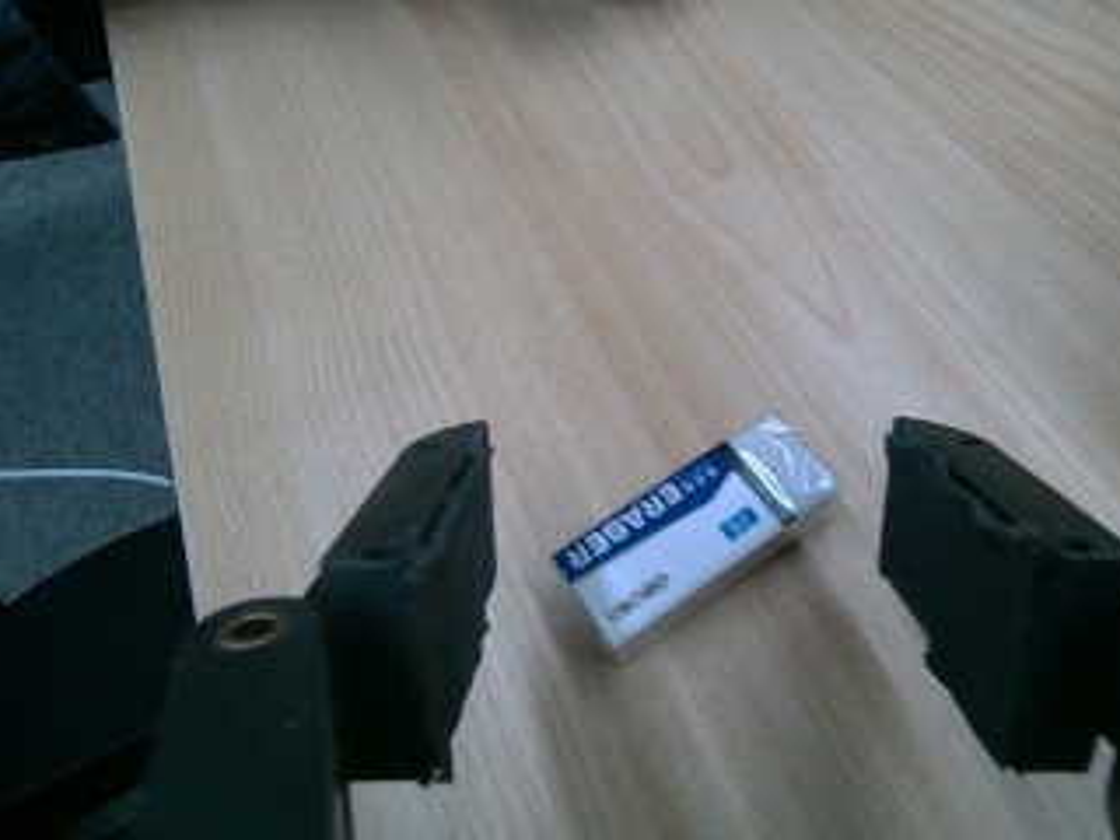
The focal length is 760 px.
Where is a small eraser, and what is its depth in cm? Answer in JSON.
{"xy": [712, 519], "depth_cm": 11.4}
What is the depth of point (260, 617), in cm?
6.5
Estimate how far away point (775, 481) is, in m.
0.116
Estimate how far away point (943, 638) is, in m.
0.083
